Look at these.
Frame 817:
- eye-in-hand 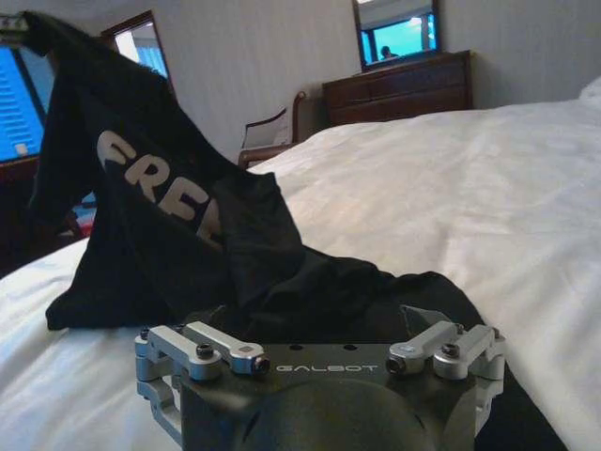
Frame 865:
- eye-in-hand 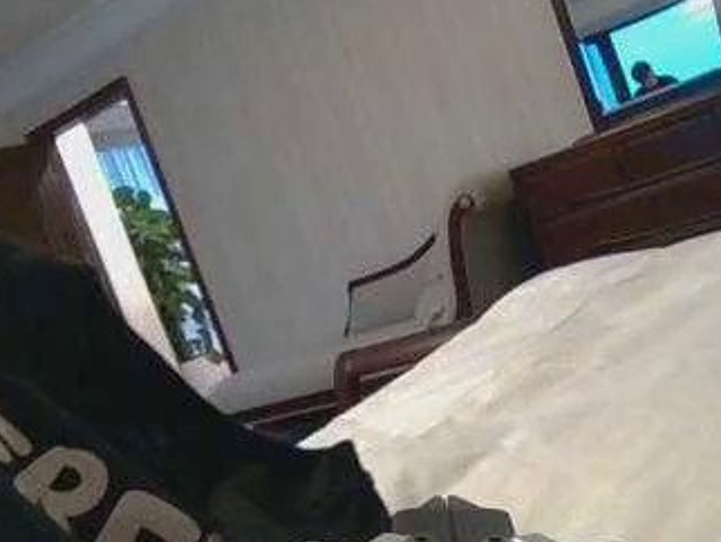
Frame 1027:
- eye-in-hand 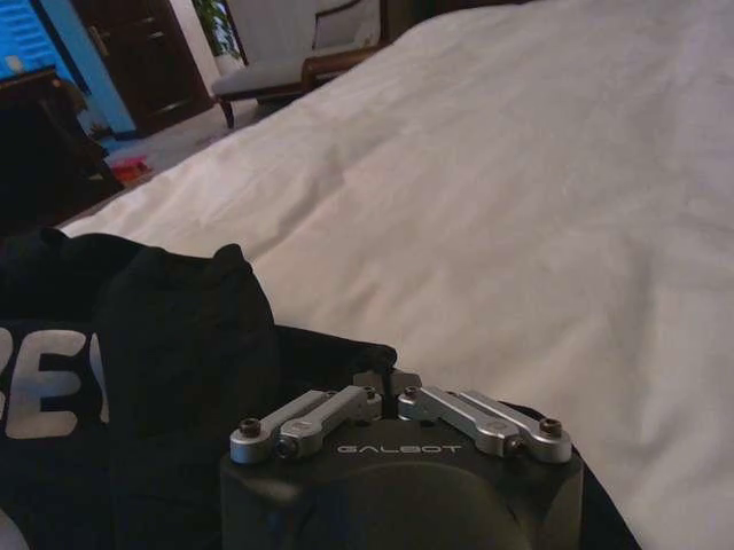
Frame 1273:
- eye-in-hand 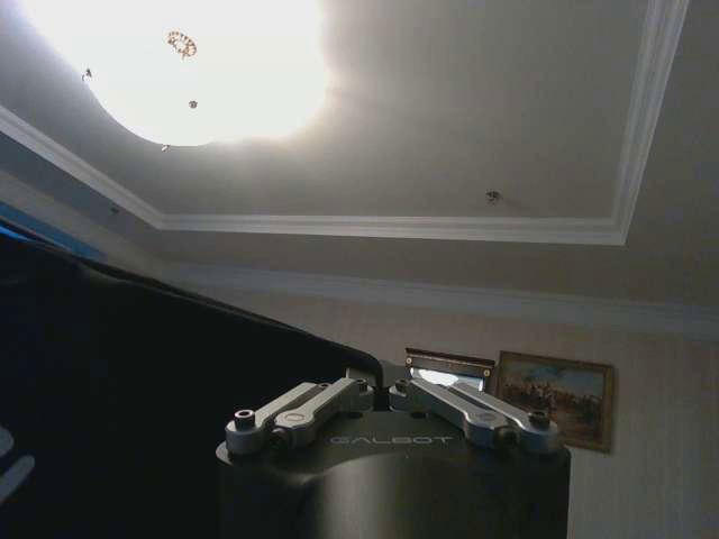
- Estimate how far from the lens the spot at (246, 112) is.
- 91 in
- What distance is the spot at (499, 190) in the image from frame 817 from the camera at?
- 20 in
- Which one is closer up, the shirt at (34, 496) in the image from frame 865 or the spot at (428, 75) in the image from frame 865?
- the shirt at (34, 496) in the image from frame 865
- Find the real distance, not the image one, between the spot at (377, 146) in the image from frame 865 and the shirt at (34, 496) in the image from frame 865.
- 146 in
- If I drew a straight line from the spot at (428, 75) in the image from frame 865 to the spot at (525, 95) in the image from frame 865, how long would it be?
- 17 in
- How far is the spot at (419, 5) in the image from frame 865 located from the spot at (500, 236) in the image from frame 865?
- 44 in
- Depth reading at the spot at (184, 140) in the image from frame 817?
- 15 in
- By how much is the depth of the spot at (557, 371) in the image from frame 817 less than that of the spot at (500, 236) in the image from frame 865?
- 121 in
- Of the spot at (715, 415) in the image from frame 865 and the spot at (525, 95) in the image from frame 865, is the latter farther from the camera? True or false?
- true
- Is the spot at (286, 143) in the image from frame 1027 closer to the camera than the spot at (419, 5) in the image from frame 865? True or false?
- true
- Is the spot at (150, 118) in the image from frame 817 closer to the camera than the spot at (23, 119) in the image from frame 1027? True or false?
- true
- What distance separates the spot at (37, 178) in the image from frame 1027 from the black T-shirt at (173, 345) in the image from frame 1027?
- 125 in
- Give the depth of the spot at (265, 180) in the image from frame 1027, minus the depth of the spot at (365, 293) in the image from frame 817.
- 7 in
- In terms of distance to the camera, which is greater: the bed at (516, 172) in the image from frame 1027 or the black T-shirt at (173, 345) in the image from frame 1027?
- the bed
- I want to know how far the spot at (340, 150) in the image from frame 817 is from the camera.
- 39 in
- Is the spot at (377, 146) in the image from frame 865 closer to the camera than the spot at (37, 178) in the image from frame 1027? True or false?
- false
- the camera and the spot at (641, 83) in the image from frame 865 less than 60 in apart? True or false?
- false
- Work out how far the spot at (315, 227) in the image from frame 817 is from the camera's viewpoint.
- 21 in
